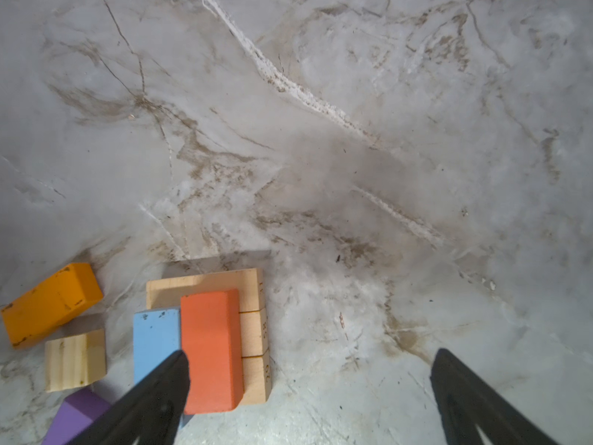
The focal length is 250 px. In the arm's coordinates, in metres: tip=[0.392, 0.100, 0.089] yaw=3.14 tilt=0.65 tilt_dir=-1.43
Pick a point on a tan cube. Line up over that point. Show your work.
Tan cube: pixel (75, 356)
Where the gripper would land: (320, 322)
Error right in the image ~ -0.158 m
Error up in the image ~ -0.018 m
Image right, in the arm's axes = (cos(yaw), sin(yaw)) = (cos(3.14), sin(3.14)) = (-1.000, 0.002)
Image up, in the arm's axes = (-sin(yaw), cos(yaw)) = (-0.002, -1.000)
Move = error right * image right + error up * image up = -0.158 * (-1.000, 0.002) + (-0.018) * (-0.002, -1.000) = (0.158, 0.018) m
Goal = tip + move = (0.392, 0.100) + (0.158, 0.018) = (0.550, 0.118) m
Distance to move = sqrt(0.158**2 + 0.018**2) = 0.159 m
Lined up to begin with (within 0.02 m)? 0.159 >= 0.02, so no
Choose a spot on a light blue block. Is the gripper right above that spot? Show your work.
Light blue block: pixel (157, 325)
Where the gripper would land: (320, 322)
Error right in the image ~ -0.093 m
Error up in the image ~ 0.004 m
Image right, in the arm's axes = (cos(yaw), sin(yaw)) = (cos(3.14), sin(3.14)) = (-1.000, 0.002)
Image up, in the arm's axes = (-sin(yaw), cos(yaw)) = (-0.002, -1.000)
Move = error right * image right + error up * image up = -0.093 * (-1.000, 0.002) + 0.004 * (-0.002, -1.000) = (0.093, -0.004) m
Goal = tip + move = (0.392, 0.100) + (0.093, -0.004) = (0.485, 0.096) m
Distance to move = sqrt(0.093**2 + (-0.004)**2) = 0.093 m
Lined up (within 0.02 m)? 0.093 >= 0.02, so no
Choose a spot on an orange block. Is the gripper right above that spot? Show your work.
Orange block: pixel (68, 292)
Where the gripper would land: (320, 322)
Error right in the image ~ -0.168 m
Error up in the image ~ 0.020 m
Image right, in the arm's axes = (cos(yaw), sin(yaw)) = (cos(3.14), sin(3.14)) = (-1.000, 0.002)
Image up, in the arm's axes = (-sin(yaw), cos(yaw)) = (-0.002, -1.000)
Move = error right * image right + error up * image up = -0.168 * (-1.000, 0.002) + 0.020 * (-0.002, -1.000) = (0.168, -0.020) m
Goal = tip + move = (0.392, 0.100) + (0.168, -0.020) = (0.560, 0.080) m
Distance to move = sqrt(0.168**2 + (-0.020)**2) = 0.169 m
Lined up (within 0.02 m)? 0.169 >= 0.02, so no
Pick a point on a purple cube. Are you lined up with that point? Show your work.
Purple cube: pixel (83, 406)
Where the gripper would land: (320, 322)
Error right in the image ~ -0.152 m
Error up in the image ~ -0.047 m
Image right, in the arm's axes = (cos(yaw), sin(yaw)) = (cos(3.14), sin(3.14)) = (-1.000, 0.002)
Image up, in the arm's axes = (-sin(yaw), cos(yaw)) = (-0.002, -1.000)
Move = error right * image right + error up * image up = -0.152 * (-1.000, 0.002) + (-0.047) * (-0.002, -1.000) = (0.152, 0.047) m
Goal = tip + move = (0.392, 0.100) + (0.152, 0.047) = (0.544, 0.147) m
Distance to move = sqrt(0.152**2 + 0.047**2) = 0.159 m
Lined up (within 0.02 m)? 0.159 >= 0.02, so no
